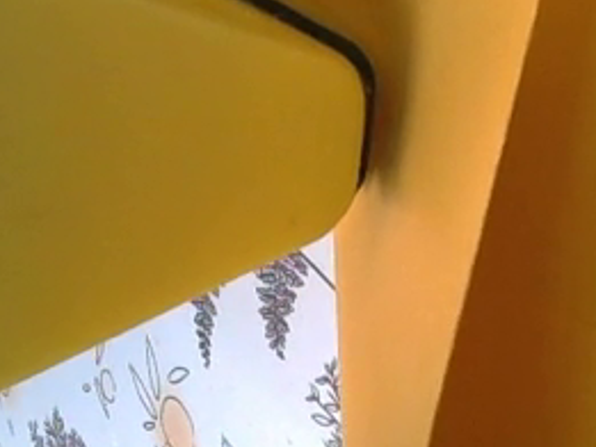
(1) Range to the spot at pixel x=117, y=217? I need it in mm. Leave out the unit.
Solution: 66
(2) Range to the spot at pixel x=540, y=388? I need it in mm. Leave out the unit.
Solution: 78
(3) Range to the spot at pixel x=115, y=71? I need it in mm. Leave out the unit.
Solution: 62
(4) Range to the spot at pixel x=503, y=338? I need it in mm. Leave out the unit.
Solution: 80
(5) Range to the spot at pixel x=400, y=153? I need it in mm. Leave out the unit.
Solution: 83
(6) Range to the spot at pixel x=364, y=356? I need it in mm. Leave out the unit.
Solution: 91
